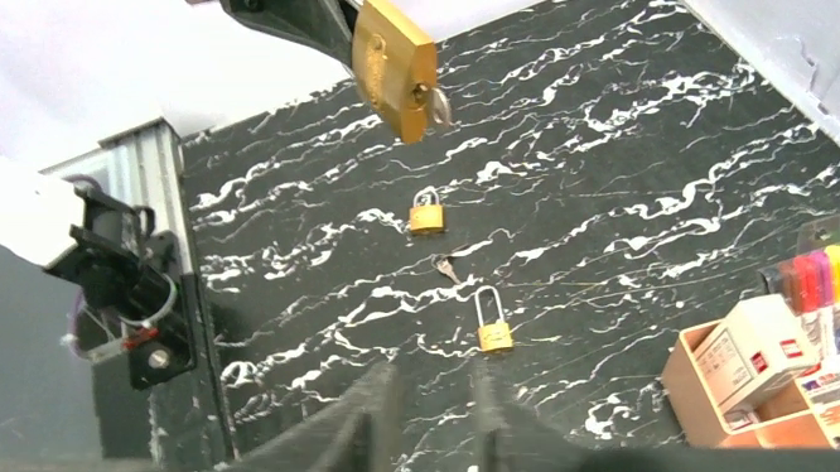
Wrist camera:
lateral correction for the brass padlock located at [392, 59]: Left.
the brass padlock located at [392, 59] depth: 22.1 cm.
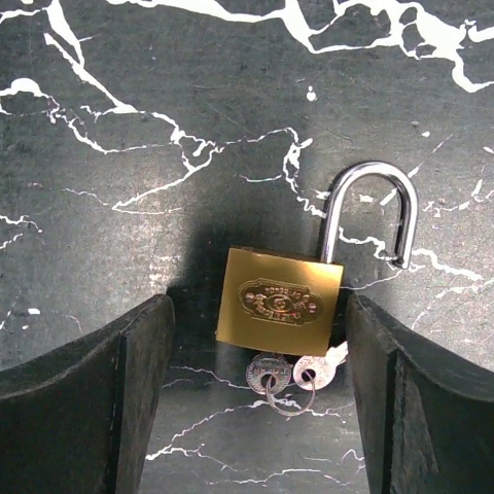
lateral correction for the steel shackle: Right.
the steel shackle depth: 14.5 cm.
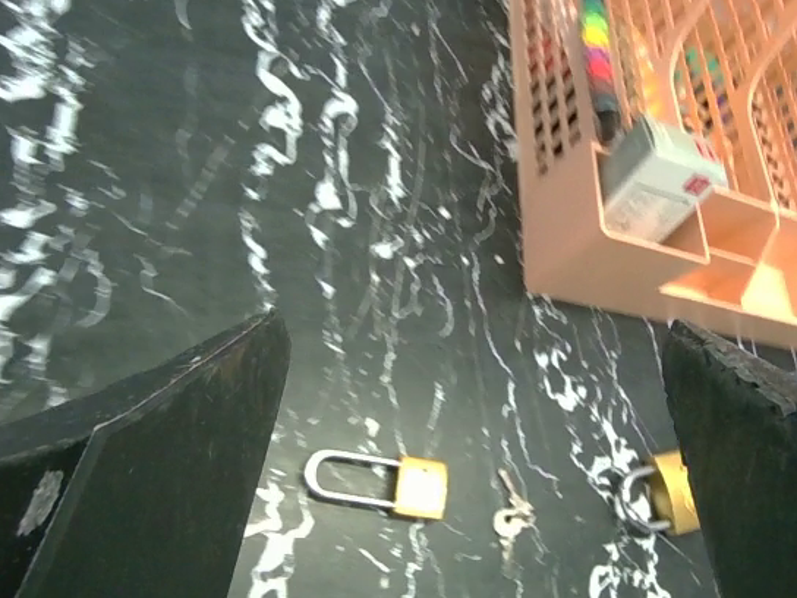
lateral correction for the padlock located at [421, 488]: Left.
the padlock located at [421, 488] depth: 33.1 cm.
